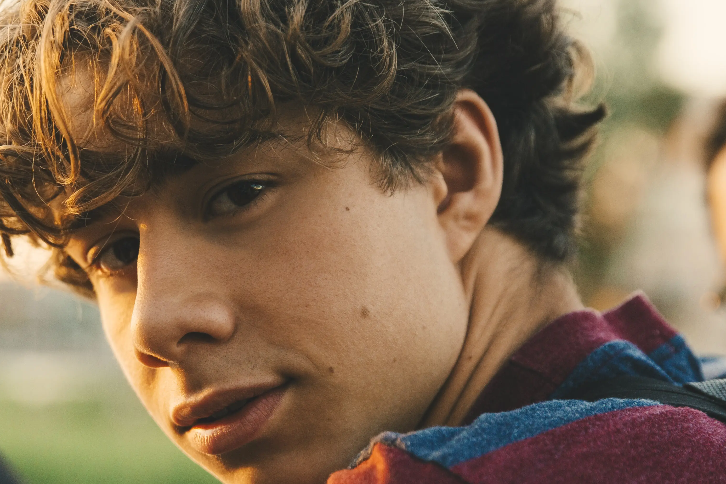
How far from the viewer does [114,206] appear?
5.38ft

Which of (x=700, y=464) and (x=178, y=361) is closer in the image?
(x=700, y=464)

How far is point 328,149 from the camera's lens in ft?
5.43

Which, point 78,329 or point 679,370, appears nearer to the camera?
point 679,370

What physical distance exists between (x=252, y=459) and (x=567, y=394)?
0.56 m

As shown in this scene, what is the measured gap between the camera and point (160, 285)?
156cm

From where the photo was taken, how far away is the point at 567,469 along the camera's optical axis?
113cm

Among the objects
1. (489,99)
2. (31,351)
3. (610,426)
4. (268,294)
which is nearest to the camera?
(610,426)

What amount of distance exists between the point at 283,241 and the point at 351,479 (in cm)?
49

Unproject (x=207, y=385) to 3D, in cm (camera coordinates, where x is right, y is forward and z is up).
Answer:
(-26, 158, -24)

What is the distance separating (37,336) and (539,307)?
50.6m

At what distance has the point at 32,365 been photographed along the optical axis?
90.4ft

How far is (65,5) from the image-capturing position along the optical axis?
171 centimetres

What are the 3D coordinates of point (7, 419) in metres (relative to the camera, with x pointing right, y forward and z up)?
(-3.64, 9.40, -1.82)

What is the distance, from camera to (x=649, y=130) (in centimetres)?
2184

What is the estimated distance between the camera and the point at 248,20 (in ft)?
5.32

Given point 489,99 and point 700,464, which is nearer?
point 700,464

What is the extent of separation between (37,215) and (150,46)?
455 millimetres

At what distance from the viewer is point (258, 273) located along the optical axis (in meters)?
1.56

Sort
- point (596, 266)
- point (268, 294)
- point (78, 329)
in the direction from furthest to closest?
point (78, 329) → point (596, 266) → point (268, 294)

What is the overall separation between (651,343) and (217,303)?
2.62ft

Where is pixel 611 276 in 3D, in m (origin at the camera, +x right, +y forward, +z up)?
(5.35, 20.92, -0.77)

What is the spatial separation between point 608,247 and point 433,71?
19.8 metres
